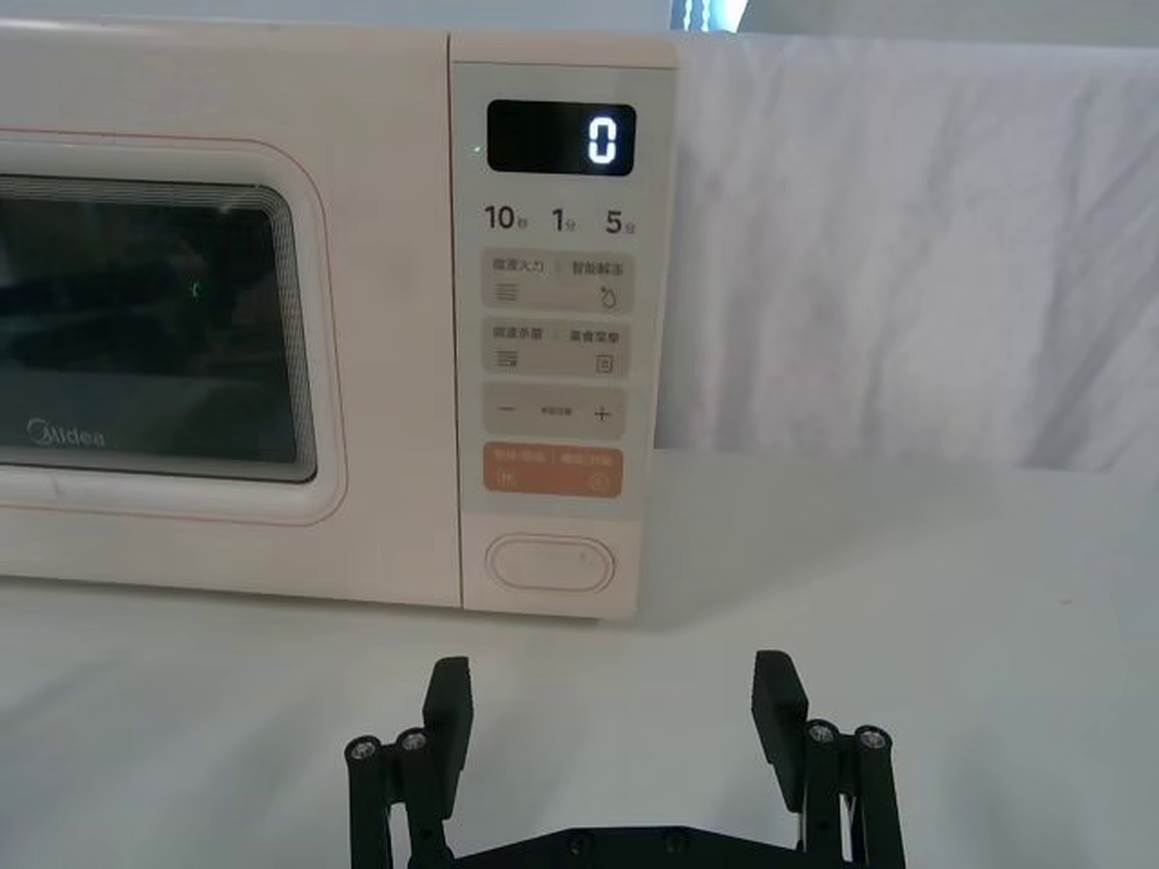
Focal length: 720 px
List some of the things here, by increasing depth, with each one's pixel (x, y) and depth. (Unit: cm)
1. white microwave oven: [361, 314], 28.2 cm
2. white curtain: [948, 252], 58.0 cm

